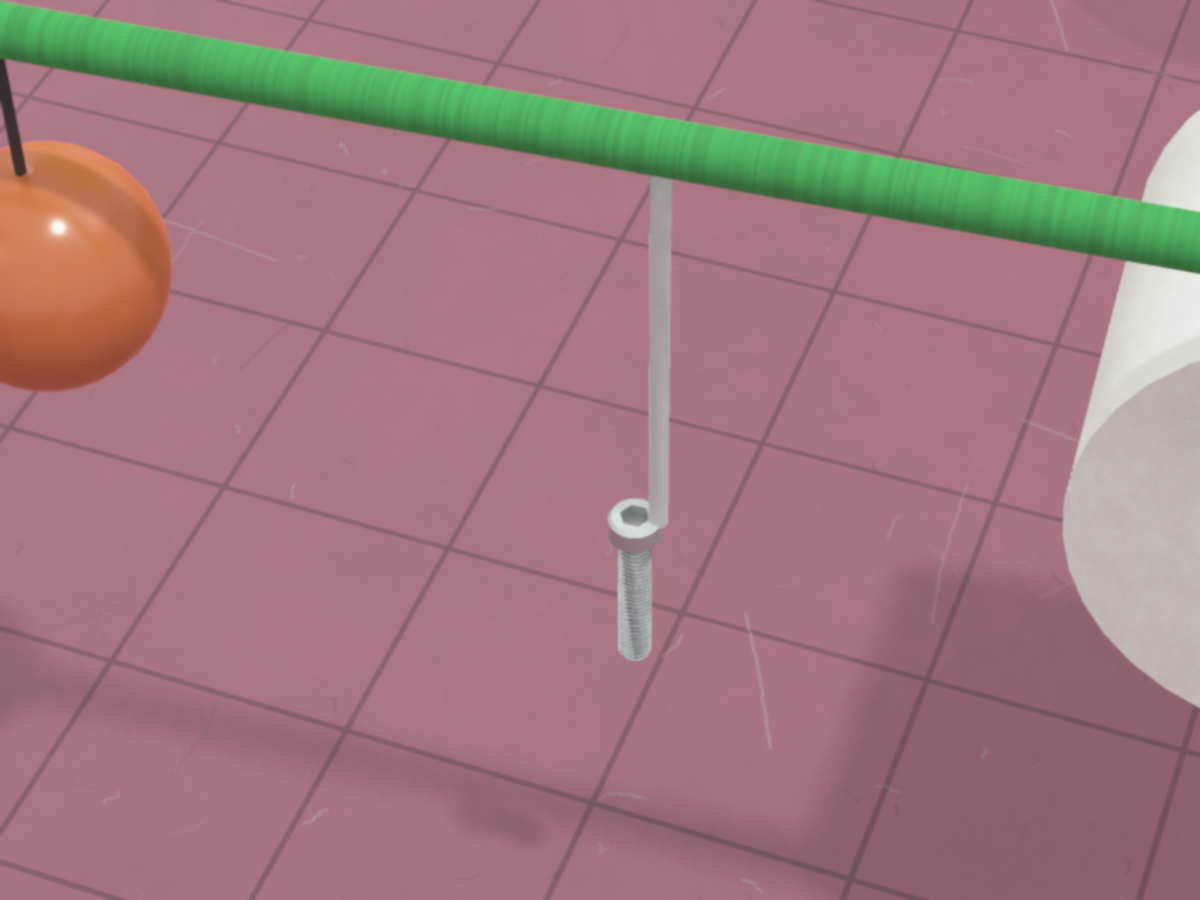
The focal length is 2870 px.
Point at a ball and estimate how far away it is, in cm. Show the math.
Location: (76, 268)
Opposite edges: (86, 148), (86, 385)
Span in the image = 385 - 148 = 237 px
Real span ≈ 4.0 cm
Depth = focal length * real span / span in the image = 2870 * 4.0 / 237 = 48.4 cm
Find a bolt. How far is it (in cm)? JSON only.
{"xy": [634, 574], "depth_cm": 49.8}
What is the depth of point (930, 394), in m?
0.660
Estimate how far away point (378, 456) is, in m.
0.648
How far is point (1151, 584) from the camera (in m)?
0.463
